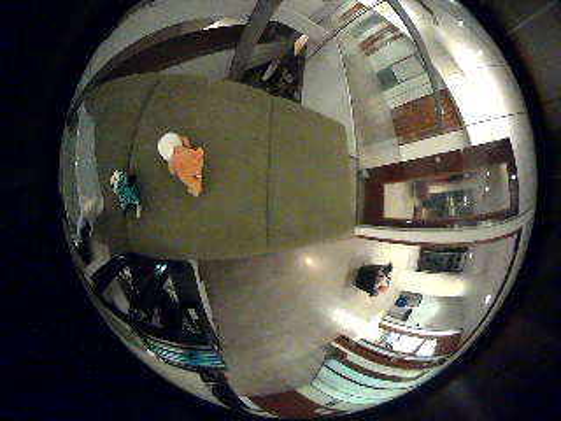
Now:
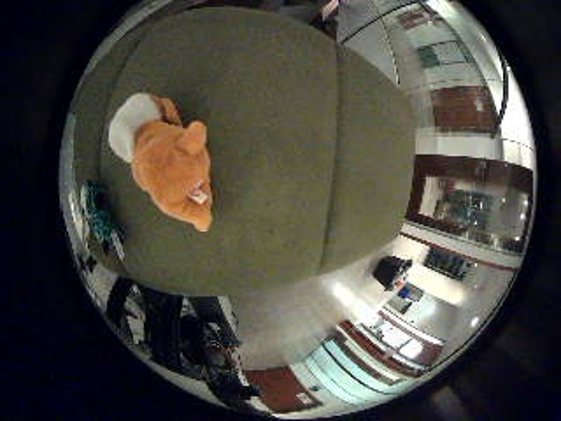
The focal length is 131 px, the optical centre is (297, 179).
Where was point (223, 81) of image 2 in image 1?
[208, 130]
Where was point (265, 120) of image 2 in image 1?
[227, 148]
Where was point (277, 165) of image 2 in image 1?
[233, 170]
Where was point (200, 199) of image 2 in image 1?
[198, 176]
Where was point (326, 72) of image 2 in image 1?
[262, 120]
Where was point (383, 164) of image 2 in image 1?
[308, 171]
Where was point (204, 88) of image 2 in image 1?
[199, 133]
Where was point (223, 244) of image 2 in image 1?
[202, 211]
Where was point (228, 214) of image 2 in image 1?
[207, 193]
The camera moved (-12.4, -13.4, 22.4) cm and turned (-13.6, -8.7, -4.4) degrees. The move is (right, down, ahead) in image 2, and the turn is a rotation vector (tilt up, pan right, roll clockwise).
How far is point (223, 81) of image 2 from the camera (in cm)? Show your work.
In image 1: (208, 130)
Lens distortion: too large to triangulate
Depth by eye ≈ 17.0 cm
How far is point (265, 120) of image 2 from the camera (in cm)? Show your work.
In image 1: (227, 148)
Lens distortion: too large to triangulate
Depth by eye ≈ 21.4 cm
